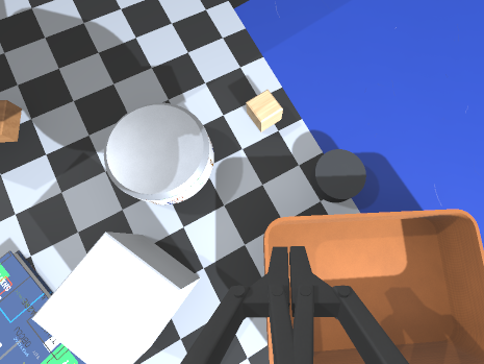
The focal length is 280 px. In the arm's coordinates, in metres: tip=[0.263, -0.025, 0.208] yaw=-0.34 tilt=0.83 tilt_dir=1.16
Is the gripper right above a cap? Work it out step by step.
Cap: pixel (338, 175)
Spot straight below the gripper: (274, 249)
Error right in the image: about 0.055 m
Error up in the image: about 0.063 m
Image right, in the arm's axes = (cos(yaw), sin(yaw)) = (cos(-0.34), sin(-0.34)) = (0.943, -0.333)
Image up, in the arm's axes = (-sin(yaw), cos(yaw)) = (0.333, 0.943)
Move = error right * image right + error up * image up = 0.055 * (0.943, -0.333) + 0.063 * (0.333, 0.943) = (0.073, 0.041) m
New position = tip + move = (0.263, -0.025) + (0.073, 0.041) = (0.336, 0.016) m
Distance to move = sqrt(0.073^2 + 0.041^2) = 0.084 m
Lined up (within 0.02 m)? 0.084 >= 0.02, so no
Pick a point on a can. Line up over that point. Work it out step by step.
Can: pixel (159, 153)
Spot straight below the gripper: (274, 249)
Error right in the image: about -0.095 m
Error up in the image: about 0.076 m
Image right, in the arm's axes = (cos(yaw), sin(yaw)) = (cos(-0.34), sin(-0.34)) = (0.943, -0.333)
Image up, in the arm's axes = (-sin(yaw), cos(yaw)) = (0.333, 0.943)
Move = error right * image right + error up * image up = -0.095 * (0.943, -0.333) + 0.076 * (0.333, 0.943) = (-0.064, 0.103) m
New position = tip + move = (0.263, -0.025) + (-0.064, 0.103) = (0.199, 0.078) m
Distance to move = sqrt((-0.064)^2 + 0.103^2) = 0.121 m
Lined up already (within 0.02 m)? 0.121 >= 0.02, so no
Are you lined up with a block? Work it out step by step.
Block: pixel (117, 299)
Spot straight below the gripper: (274, 249)
Error right in the image: about -0.101 m
Error up in the image: about -0.028 m
Image right, in the arm's axes = (cos(yaw), sin(yaw)) = (cos(-0.34), sin(-0.34)) = (0.943, -0.333)
Image up, in the arm's axes = (-sin(yaw), cos(yaw)) = (0.333, 0.943)
Move = error right * image right + error up * image up = -0.101 * (0.943, -0.333) + (-0.028) * (0.333, 0.943) = (-0.105, 0.007) m
New position = tip + move = (0.263, -0.025) + (-0.105, 0.007) = (0.158, -0.018) m
Distance to move = sqrt((-0.105)^2 + 0.007^2) = 0.105 m
Lined up (within 0.02 m)? 0.105 >= 0.02, so no
